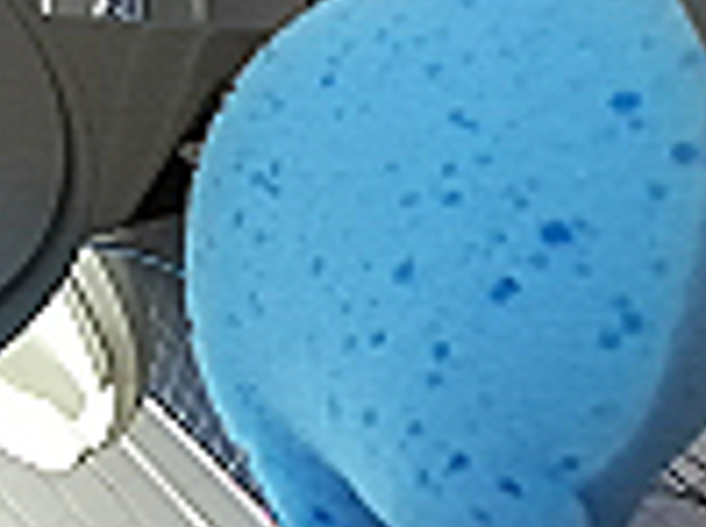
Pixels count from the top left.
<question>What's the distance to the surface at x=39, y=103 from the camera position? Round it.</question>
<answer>17 cm</answer>
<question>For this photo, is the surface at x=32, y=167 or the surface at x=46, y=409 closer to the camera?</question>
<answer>the surface at x=32, y=167</answer>
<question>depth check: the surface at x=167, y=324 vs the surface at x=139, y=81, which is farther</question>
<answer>the surface at x=167, y=324</answer>
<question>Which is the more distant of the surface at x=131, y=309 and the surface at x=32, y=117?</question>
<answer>the surface at x=131, y=309</answer>
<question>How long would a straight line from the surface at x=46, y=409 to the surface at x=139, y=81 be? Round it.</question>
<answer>72 cm</answer>
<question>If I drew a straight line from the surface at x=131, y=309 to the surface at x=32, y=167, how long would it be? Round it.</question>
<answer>58 cm</answer>
